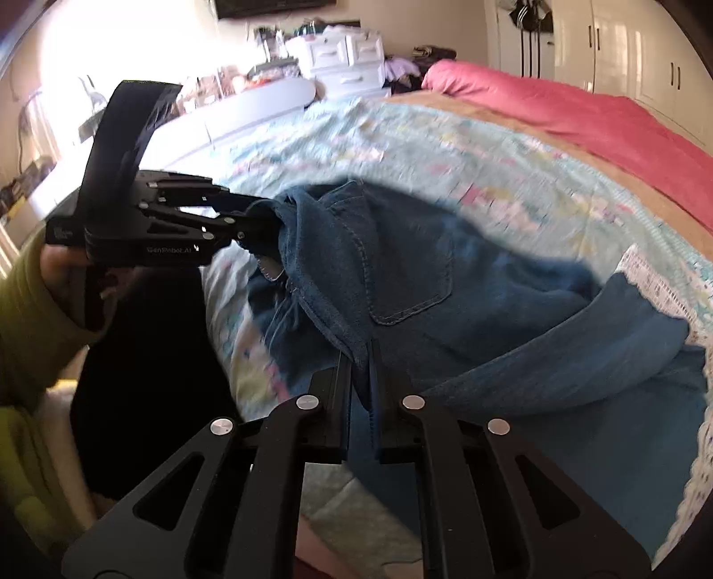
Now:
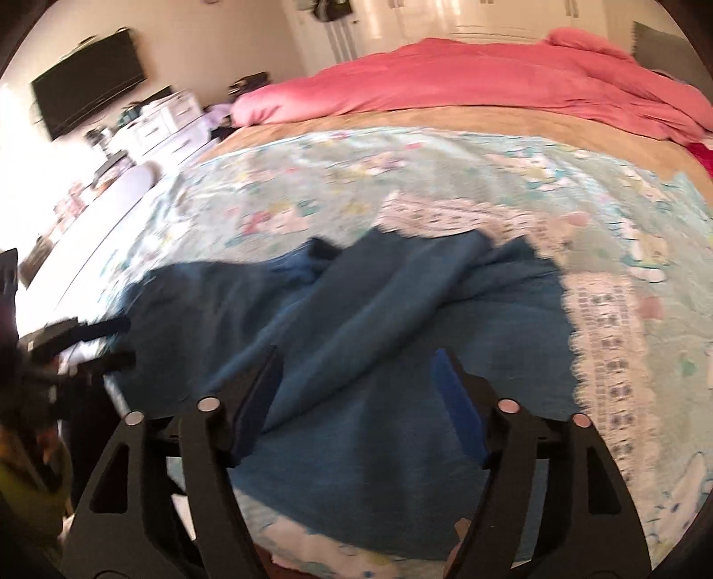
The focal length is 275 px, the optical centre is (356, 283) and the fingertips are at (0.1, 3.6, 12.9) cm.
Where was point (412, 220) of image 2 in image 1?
[645, 281]
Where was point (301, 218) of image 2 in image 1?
[529, 221]
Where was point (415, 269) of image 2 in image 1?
[652, 330]
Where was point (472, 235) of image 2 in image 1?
[684, 323]
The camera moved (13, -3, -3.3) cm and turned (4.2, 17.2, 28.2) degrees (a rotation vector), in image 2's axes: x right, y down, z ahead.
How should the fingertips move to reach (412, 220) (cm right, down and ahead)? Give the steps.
Same point in image 1: (645, 281)
Lens distortion: too large to triangulate
Estimated depth ~ 27.8 cm
Right of the camera ~ 5.9 cm
Down from the camera ~ -6.6 cm
Offset = (right, down, depth) - fingertips = (5.9, -6.6, 27.8) - (0.1, 3.6, 12.9) = (5.8, -10.2, 14.9) cm
Is that point where the fingertips would close? no
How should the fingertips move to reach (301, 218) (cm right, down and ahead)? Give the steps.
Same point in image 1: (529, 221)
Lens distortion: too large to triangulate
Estimated depth ~ 33.3 cm
Right of the camera ~ -6.9 cm
Down from the camera ~ -8.2 cm
Offset = (right, down, depth) - fingertips = (-6.9, -8.2, 33.3) - (0.1, 3.6, 12.9) = (-7.0, -11.8, 20.4) cm
Is that point where the fingertips would close? no
